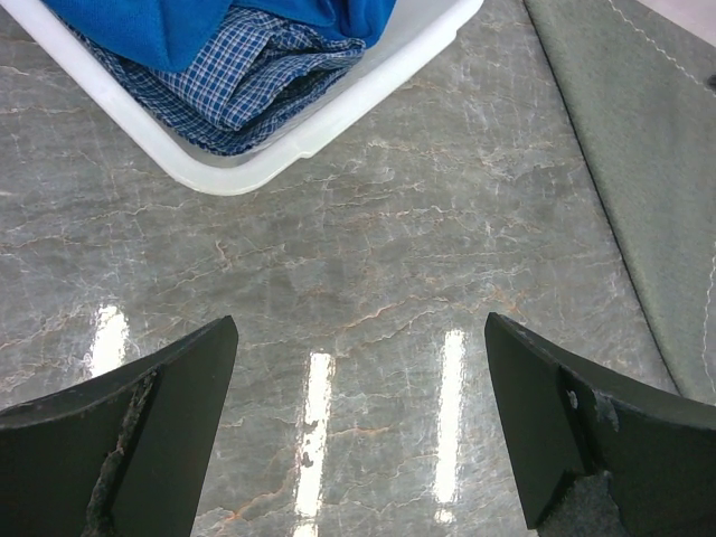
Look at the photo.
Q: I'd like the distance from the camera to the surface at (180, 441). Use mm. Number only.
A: 105
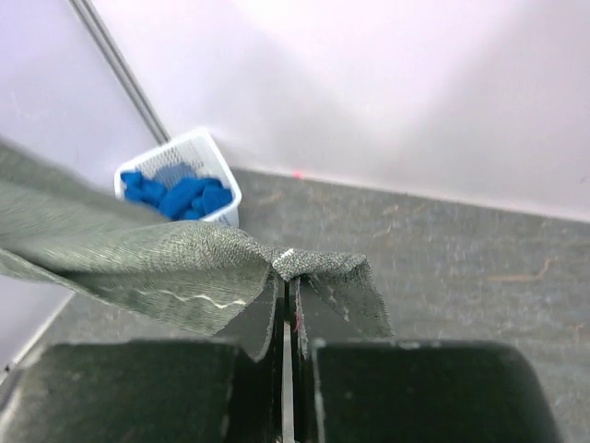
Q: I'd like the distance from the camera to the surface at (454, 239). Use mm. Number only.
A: 680
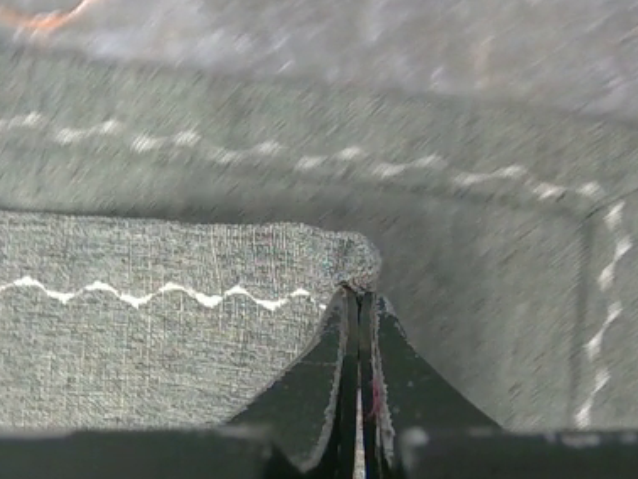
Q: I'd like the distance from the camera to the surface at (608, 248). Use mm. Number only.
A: 173
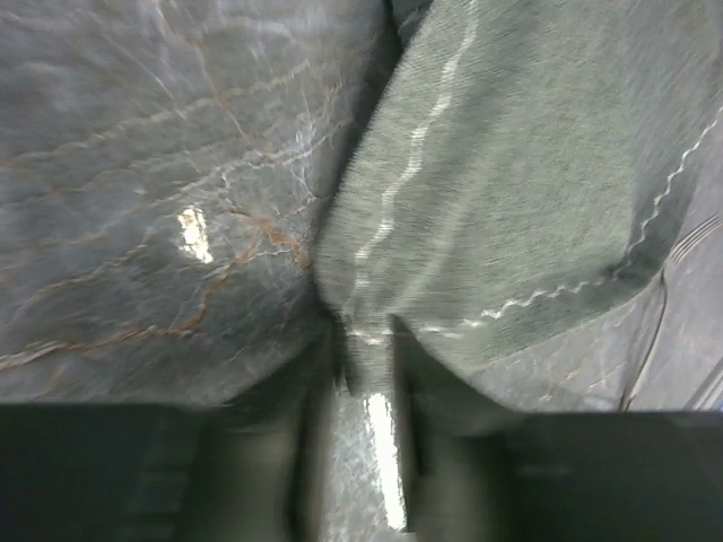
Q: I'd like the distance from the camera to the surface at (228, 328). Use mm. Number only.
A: 132
